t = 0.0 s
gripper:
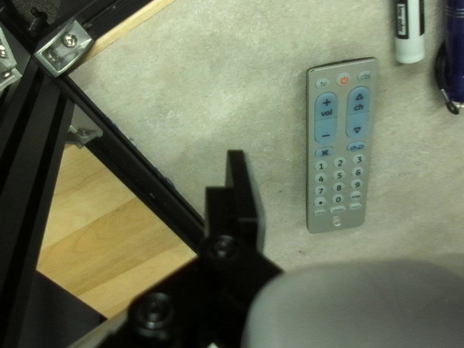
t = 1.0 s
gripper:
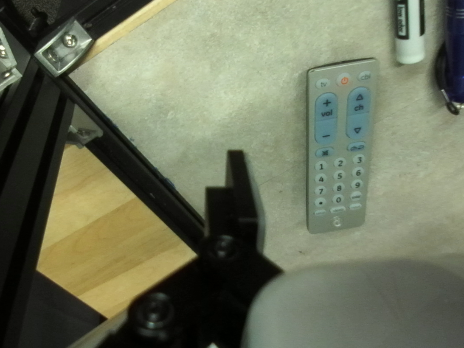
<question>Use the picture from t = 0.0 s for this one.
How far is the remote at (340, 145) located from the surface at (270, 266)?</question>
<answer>25.5 cm</answer>
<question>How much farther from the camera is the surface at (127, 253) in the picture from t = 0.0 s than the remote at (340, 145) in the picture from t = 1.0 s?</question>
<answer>7.1 cm</answer>
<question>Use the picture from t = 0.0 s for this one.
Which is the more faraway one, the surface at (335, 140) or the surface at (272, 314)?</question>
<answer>the surface at (335, 140)</answer>
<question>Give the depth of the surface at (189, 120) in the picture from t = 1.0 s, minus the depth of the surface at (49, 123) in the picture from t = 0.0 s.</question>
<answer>8.8 cm</answer>
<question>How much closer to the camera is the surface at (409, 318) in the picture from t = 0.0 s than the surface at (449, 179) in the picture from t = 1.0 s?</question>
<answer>34.9 cm</answer>
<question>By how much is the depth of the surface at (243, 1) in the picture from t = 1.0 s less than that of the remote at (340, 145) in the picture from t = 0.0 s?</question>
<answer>5.9 cm</answer>
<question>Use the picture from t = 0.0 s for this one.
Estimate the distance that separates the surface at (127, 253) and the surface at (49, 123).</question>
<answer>19.7 cm</answer>
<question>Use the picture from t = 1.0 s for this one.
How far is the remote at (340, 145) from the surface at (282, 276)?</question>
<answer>27.2 cm</answer>
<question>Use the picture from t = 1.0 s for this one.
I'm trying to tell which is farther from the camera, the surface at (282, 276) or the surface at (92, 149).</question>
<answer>the surface at (92, 149)</answer>
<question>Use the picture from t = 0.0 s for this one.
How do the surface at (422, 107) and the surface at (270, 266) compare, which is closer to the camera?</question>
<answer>the surface at (270, 266)</answer>
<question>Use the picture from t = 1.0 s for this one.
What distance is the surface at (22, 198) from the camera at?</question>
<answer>19.6 cm</answer>
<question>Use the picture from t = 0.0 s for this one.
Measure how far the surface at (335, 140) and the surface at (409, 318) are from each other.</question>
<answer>27.5 cm</answer>
